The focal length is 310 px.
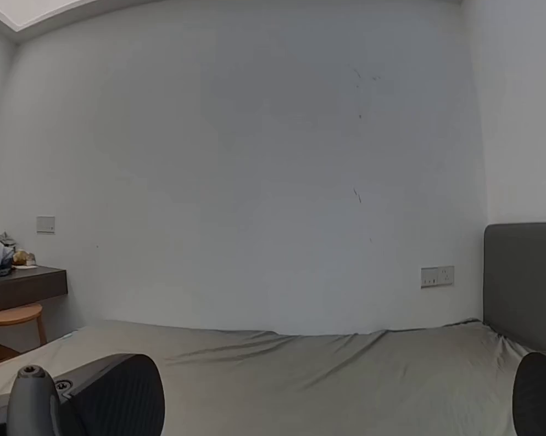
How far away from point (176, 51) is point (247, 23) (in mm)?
426

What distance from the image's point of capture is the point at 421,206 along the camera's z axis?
137.1 centimetres

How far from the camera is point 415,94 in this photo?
1.390m

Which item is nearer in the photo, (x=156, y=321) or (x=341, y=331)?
(x=341, y=331)

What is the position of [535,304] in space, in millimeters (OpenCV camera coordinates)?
(965, 349, 854)

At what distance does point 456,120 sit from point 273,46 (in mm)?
1043

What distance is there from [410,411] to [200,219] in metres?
1.191

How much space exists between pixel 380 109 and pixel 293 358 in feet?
3.971

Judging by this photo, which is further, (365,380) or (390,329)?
(390,329)

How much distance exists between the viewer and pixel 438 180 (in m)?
1.363

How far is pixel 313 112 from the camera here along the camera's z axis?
1.451 meters

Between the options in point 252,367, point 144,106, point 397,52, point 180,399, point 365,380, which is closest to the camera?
point 180,399

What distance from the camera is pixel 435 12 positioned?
1.382 m

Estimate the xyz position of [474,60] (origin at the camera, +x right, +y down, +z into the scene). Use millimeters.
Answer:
(1080, -893, 1325)

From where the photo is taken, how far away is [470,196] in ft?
4.384

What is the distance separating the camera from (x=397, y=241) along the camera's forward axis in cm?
138.1

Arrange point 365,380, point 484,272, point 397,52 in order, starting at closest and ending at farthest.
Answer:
point 365,380
point 484,272
point 397,52

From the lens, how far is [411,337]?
124.5 cm

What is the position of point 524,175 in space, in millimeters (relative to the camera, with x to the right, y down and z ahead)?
(1047, -174, 1003)

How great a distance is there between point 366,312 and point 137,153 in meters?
1.408

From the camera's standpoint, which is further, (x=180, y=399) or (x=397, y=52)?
(x=397, y=52)

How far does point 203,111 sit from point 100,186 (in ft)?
2.296

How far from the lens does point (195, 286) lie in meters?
1.488
